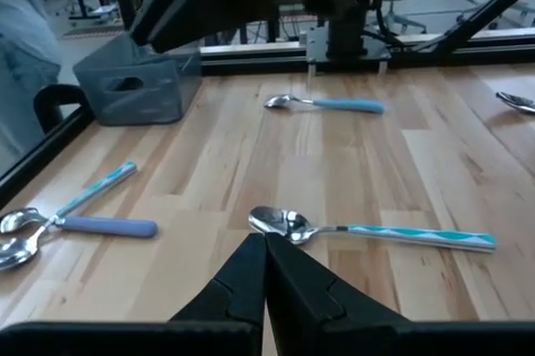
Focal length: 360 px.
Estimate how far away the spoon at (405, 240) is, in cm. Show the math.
Real size: about 17.8 cm
Endpoints: (248, 221), (492, 251)
Apparent size = sqrt((492 - 248)^2 + (251 - 221)^2) = 246 px
Distance = focal length * real size / apparent size = 360 * 17.8 / 246 = 26.0 cm
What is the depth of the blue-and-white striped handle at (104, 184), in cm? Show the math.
Real size: about 9.5 cm
Endpoints: (57, 216), (134, 164)
Apparent size = sqrt((134 - 57)^2 + (216 - 164)^2) = 93 px
Distance = focal length * real size / apparent size = 360 * 9.5 / 93 = 36.8 cm
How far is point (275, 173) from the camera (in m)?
0.365
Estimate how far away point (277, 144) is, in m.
0.410
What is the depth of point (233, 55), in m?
0.643
